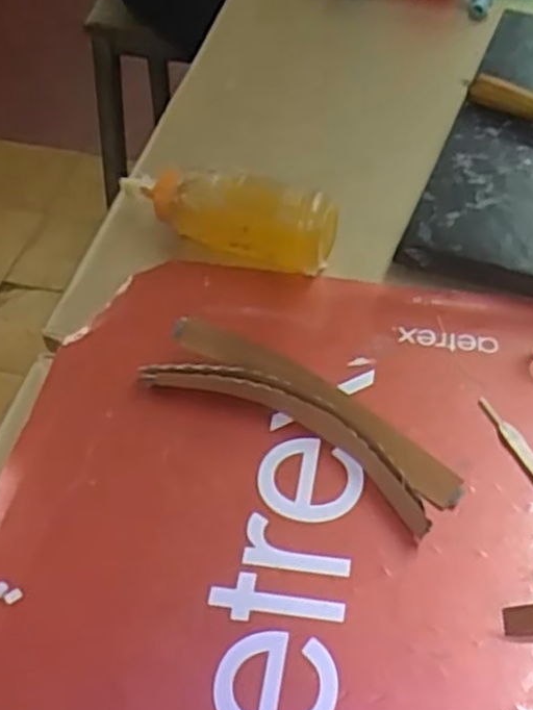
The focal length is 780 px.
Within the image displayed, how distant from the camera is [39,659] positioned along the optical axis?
361 mm

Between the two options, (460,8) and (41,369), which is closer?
(41,369)

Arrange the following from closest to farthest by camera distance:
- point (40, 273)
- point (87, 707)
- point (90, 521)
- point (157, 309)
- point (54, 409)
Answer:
1. point (87, 707)
2. point (90, 521)
3. point (54, 409)
4. point (157, 309)
5. point (40, 273)

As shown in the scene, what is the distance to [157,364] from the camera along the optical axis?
0.453 metres

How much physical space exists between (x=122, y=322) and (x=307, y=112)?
289mm

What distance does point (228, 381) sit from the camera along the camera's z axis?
44.3 centimetres

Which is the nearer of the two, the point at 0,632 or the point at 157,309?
the point at 0,632

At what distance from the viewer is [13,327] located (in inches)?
59.08

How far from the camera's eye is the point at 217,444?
0.429m

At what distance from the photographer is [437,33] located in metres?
0.705

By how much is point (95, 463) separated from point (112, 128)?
39.04 inches

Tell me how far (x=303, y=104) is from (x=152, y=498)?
400 millimetres

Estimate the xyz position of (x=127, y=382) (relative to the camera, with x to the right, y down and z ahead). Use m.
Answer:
(-0.079, 0.017, 0.457)

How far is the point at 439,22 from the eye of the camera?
2.336ft

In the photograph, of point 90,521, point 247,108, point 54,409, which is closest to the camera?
point 90,521

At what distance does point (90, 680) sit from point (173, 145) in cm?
46.9

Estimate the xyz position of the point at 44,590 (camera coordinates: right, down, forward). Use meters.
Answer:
(-0.107, 0.115, 0.383)

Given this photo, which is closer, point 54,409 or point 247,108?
point 54,409

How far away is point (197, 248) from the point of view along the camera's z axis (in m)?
0.524

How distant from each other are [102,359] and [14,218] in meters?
1.204

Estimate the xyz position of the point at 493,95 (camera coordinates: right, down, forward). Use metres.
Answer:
(0.165, -0.186, 0.572)

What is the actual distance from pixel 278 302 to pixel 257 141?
0.826ft

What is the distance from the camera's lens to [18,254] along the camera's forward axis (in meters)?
1.530
